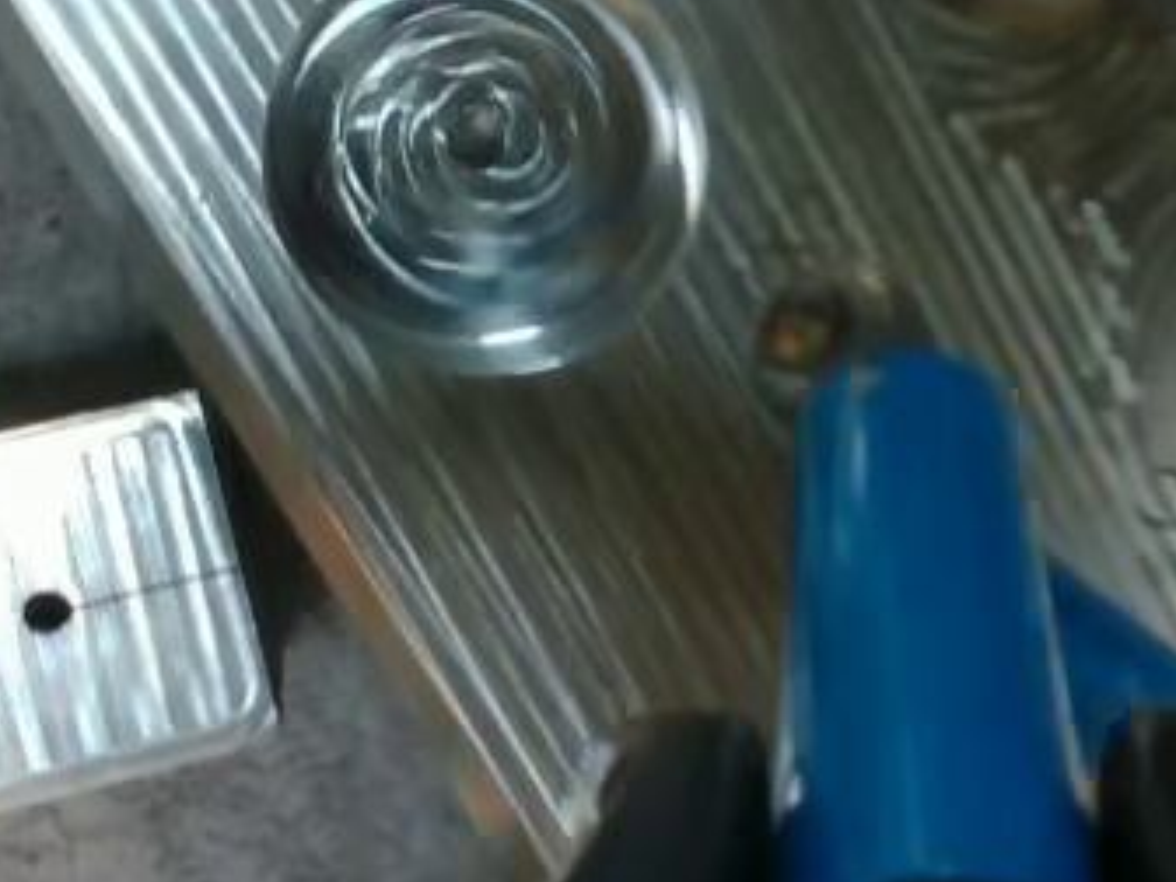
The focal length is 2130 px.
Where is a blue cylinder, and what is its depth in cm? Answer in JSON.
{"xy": [929, 799], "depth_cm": 9.8}
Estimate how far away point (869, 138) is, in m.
0.21
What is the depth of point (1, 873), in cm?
25.1
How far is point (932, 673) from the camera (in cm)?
10.9
